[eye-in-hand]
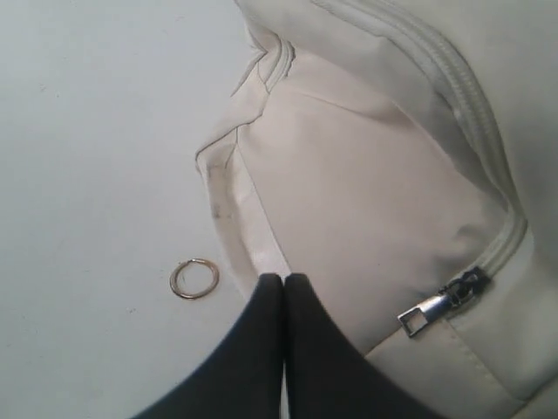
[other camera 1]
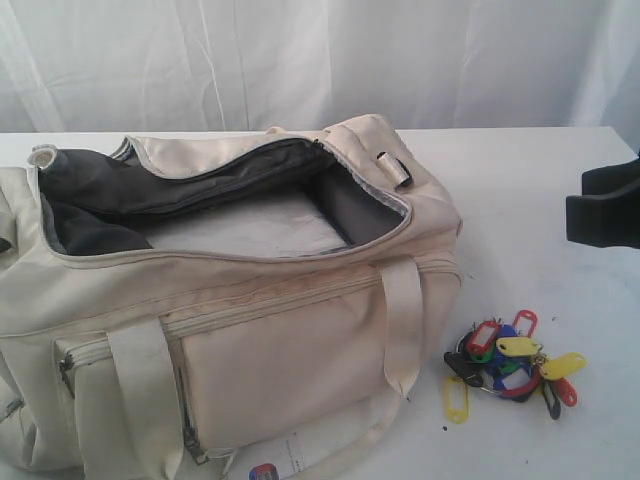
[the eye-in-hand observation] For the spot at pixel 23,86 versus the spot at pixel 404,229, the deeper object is the spot at pixel 23,86.
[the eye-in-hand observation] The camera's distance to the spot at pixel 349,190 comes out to 8.4 inches.
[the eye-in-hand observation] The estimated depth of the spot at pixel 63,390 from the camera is 8.7 inches.
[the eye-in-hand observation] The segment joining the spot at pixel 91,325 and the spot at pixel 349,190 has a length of 6.5 inches.
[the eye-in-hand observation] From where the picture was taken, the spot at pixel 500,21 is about 4.8 inches away.
